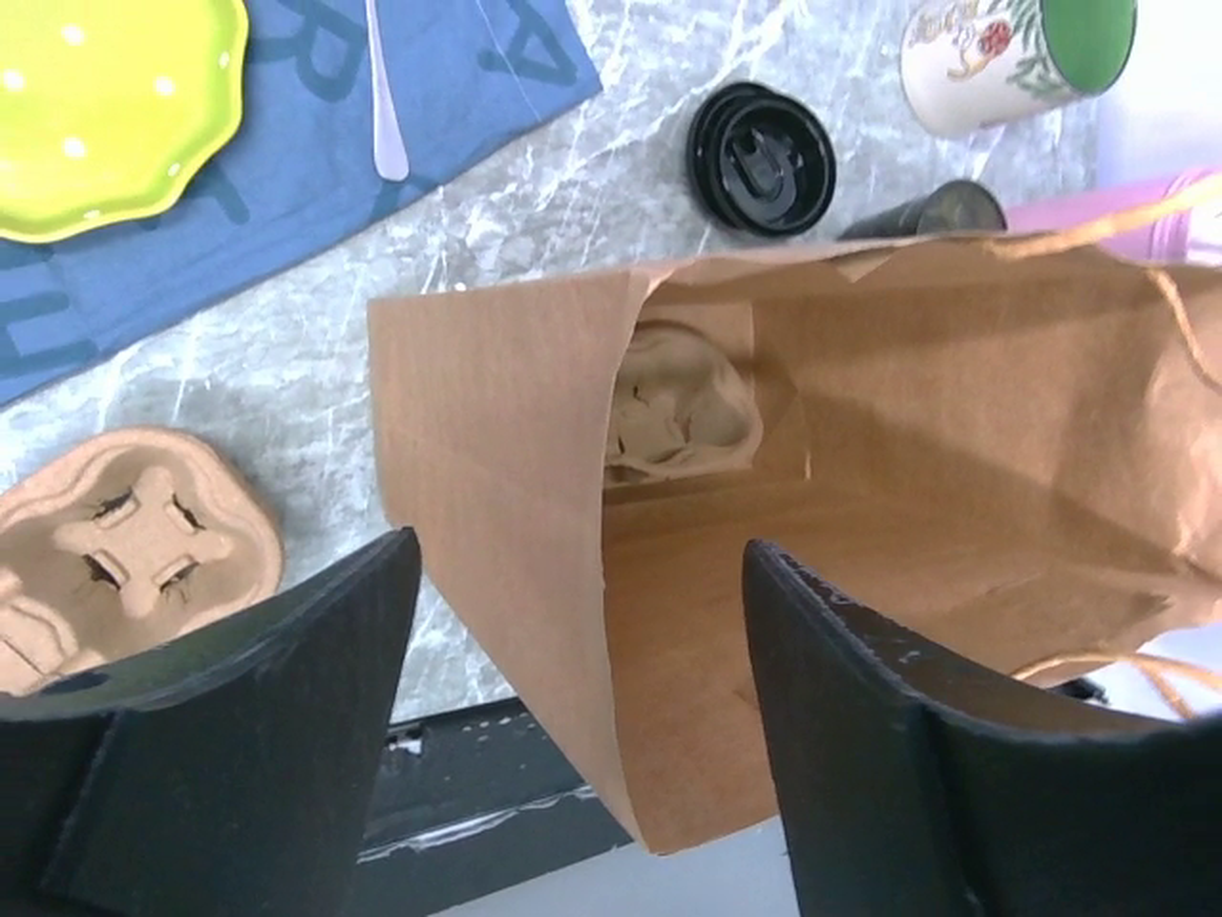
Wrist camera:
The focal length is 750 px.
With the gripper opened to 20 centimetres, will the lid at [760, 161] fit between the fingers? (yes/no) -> yes
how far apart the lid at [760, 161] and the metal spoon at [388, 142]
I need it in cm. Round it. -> Close to 23 centimetres.
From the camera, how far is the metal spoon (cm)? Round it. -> Close to 40 centimetres.
